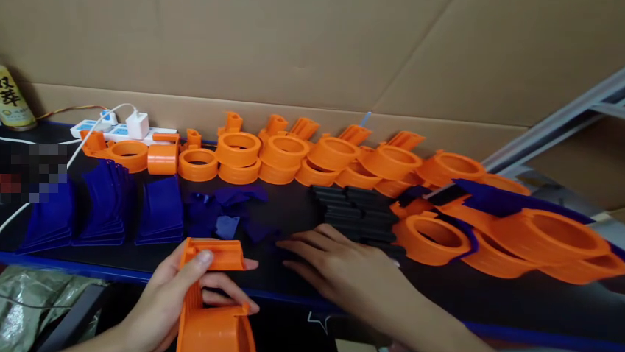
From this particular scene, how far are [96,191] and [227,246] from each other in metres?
0.215

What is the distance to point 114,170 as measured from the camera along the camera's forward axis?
254mm

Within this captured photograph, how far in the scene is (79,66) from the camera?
0.286 meters

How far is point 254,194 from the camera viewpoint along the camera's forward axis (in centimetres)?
39.7

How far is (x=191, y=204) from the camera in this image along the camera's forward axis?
1.125 feet

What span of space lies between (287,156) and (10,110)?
1.849 feet

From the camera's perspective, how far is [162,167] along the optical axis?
0.332m

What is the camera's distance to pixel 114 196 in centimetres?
23.5

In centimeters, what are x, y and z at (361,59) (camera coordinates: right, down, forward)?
(7.8, -26.2, 45.4)

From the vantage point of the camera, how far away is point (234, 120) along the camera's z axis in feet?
1.411

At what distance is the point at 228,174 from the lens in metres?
0.423

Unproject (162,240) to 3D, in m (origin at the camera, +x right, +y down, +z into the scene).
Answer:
(-0.180, 0.114, 0.264)

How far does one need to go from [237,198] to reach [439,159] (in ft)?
1.241

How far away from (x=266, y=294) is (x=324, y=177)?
0.276 meters

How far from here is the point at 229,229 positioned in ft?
1.046

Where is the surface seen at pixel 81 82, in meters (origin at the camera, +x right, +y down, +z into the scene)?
(-0.416, -0.237, 0.307)

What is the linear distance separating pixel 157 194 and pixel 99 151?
198 millimetres
